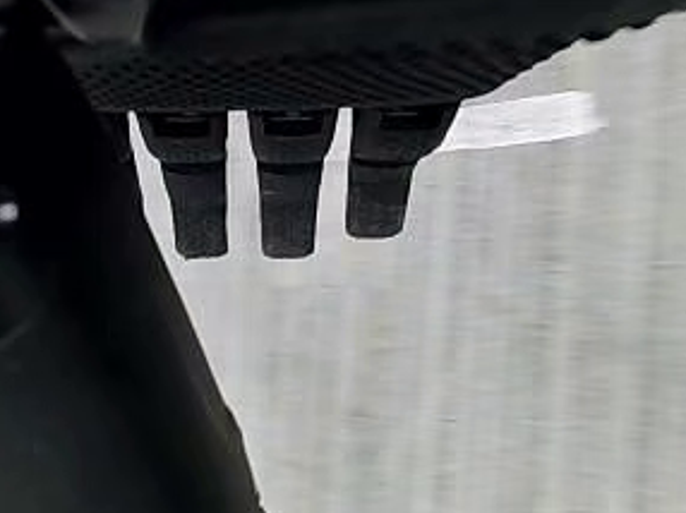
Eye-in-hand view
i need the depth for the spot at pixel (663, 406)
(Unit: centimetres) 58.6 cm
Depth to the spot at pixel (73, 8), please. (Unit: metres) 0.052 m
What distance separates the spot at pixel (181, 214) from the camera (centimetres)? 15.7 cm
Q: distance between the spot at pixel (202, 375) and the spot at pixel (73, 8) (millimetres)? 33 mm
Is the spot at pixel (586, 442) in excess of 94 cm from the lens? No
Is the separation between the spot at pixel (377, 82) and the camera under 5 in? Yes
